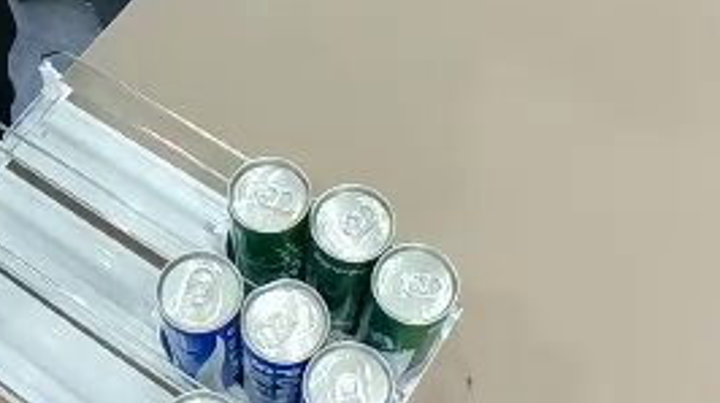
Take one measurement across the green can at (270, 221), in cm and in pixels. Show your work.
True span ≈ 4.6 cm
Edges: (231, 221), (307, 221)
Span in pixels = 307 - 231 = 76 px
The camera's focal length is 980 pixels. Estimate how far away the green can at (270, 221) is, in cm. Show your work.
Depth = focal length × true span / span in pixels = 980 × 4.6 / 76 = 59.3 cm
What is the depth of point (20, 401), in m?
0.673
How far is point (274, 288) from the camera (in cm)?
56.8
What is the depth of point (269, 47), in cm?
80.9
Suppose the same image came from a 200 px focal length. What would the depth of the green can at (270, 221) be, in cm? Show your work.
Depth = focal length × true span / span in pixels = 200 × 4.6 / 76 = 12.1 cm
